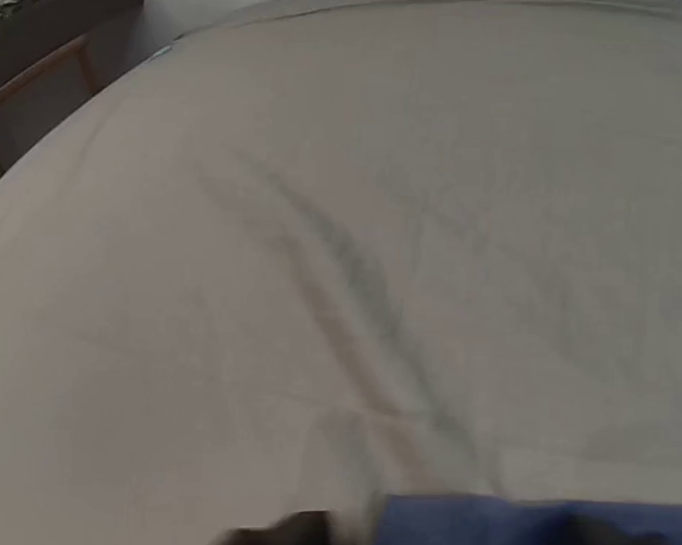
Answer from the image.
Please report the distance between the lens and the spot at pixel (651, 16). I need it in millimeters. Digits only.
473
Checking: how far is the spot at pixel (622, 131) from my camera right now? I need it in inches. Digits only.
8.8
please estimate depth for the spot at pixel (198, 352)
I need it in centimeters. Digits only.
16.8
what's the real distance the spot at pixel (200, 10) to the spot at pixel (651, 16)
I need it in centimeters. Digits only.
106.3
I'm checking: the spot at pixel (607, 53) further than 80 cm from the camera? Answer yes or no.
no
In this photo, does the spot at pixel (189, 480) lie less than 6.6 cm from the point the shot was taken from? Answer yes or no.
no
